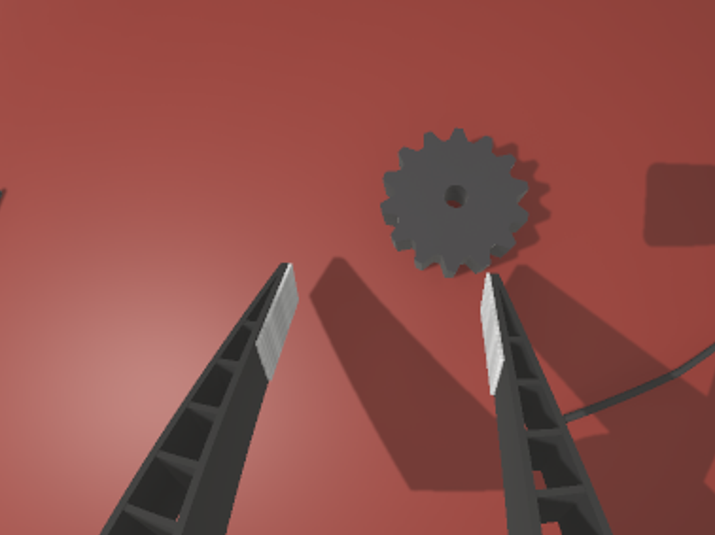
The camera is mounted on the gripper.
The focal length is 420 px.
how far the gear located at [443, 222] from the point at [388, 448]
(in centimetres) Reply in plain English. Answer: The distance of the gear located at [443, 222] from the point at [388, 448] is about 9 cm.
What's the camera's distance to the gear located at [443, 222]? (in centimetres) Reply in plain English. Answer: The gear located at [443, 222] is at a depth of 14 cm.
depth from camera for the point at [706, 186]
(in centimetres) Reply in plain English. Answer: The point at [706, 186] has a depth from the camera of 14 cm.
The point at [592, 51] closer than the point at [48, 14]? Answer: yes
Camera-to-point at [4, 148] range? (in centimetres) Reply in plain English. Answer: Relative to the camera, the point at [4, 148] sits at a depth of 21 cm.
